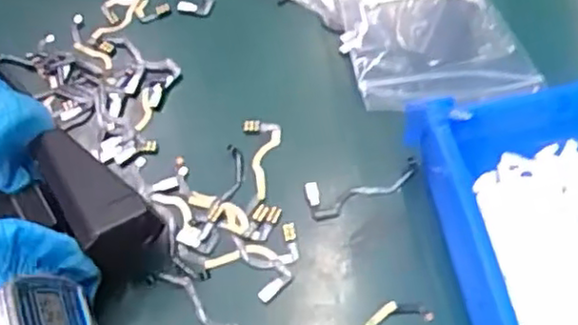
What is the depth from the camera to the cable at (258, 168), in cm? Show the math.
Opposite edges: (246, 120), (252, 213)
Real size parallel to the image plane ≈ 4.4 cm
Apparent size = √((252 − 246)² + (213 − 120)²) = 93 px
Focal length ≈ 680 px
Depth = focal length × real size / apparent size = 680 × 4.4 / 93 = 32.2 cm
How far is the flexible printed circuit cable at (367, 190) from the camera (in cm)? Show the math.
Opposite edges: (306, 198), (417, 170)
Real size parallel to the image plane ≈ 5.3 cm
Apparent size = √((417 − 306)² + (198 − 170)²) = 114 px
Depth = focal length × real size / apparent size = 680 × 5.3 / 114 = 31.6 cm
